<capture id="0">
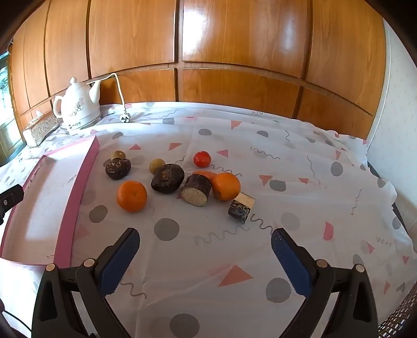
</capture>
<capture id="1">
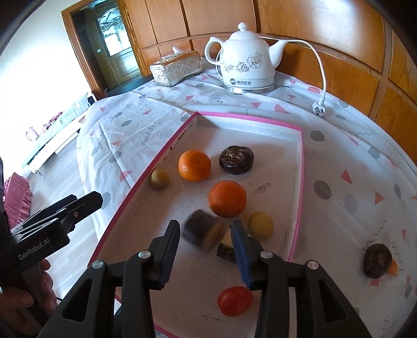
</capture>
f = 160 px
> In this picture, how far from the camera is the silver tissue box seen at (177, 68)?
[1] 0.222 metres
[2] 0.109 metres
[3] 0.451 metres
3
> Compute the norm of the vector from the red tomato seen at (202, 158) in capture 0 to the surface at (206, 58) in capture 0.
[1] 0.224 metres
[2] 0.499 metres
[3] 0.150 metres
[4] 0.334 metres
4
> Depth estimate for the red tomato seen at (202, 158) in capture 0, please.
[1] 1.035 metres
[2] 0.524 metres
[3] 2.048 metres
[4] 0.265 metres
4
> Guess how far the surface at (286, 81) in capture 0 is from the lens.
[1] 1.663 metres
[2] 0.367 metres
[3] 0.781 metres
2
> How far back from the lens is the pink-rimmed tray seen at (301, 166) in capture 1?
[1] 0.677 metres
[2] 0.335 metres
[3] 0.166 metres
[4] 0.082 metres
3
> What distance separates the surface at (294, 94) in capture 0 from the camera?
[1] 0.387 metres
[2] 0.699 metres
1
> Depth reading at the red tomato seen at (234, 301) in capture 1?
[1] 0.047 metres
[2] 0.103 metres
2
